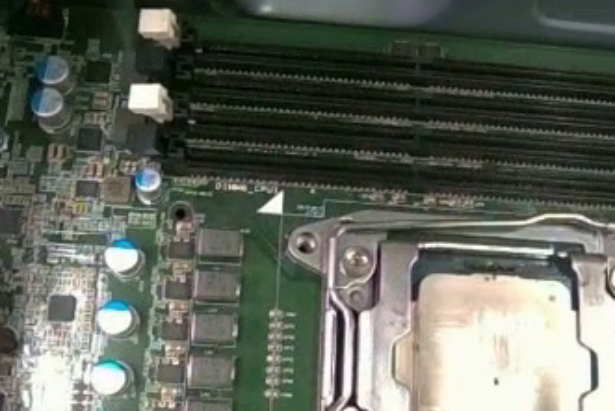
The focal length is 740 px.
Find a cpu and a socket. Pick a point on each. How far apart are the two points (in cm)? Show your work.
Cpu: pixel (493, 359), depth: about 17.9 cm
Socket: pixel (353, 341), depth: about 18.2 cm
Gap in the image plane: about 3.4 cm
Depth gap = 18.2 - 17.9 = 0.3 cm
Distance = sqrt(gap in the image plane^2 + depth gap^2) = sqrt(3.4^2 + 0.3^2) = 3.4 cm
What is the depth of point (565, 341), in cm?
18.2
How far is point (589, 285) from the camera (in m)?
0.19
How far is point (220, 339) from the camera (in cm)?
17.7
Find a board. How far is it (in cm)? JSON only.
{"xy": [49, 248], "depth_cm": 18.5}
